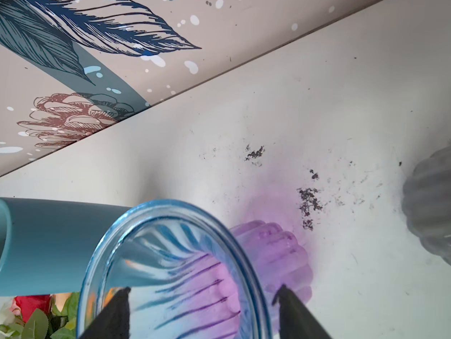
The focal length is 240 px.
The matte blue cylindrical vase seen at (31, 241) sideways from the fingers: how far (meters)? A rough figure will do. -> 0.13 left
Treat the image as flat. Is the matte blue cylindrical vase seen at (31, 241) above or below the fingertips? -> above
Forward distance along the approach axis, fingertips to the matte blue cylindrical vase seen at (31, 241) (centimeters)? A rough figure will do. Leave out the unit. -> 8
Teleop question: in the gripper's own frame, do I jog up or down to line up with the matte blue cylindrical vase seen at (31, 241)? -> down
